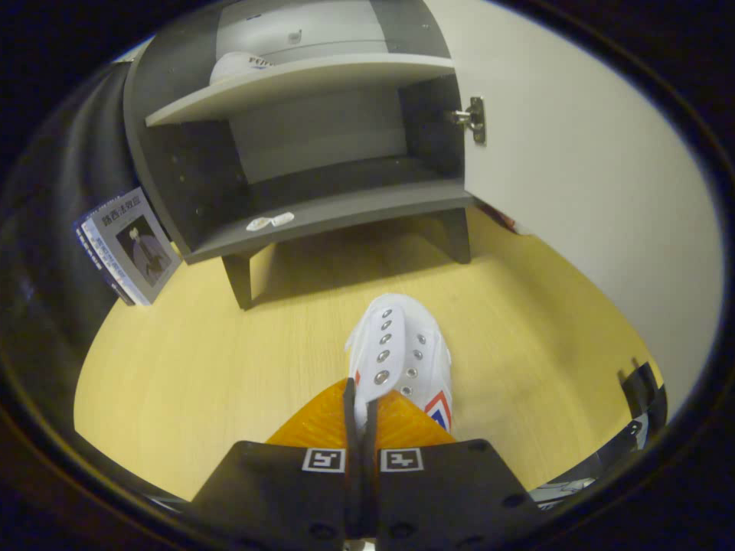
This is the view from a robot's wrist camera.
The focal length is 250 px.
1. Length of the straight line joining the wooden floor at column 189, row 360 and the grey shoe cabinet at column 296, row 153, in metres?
0.462 metres
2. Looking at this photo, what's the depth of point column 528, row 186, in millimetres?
166 millimetres
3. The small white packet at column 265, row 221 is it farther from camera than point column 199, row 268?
No
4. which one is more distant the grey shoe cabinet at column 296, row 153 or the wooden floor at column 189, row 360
The grey shoe cabinet
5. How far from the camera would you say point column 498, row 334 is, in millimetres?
252 millimetres
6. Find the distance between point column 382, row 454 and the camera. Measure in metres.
0.065 metres
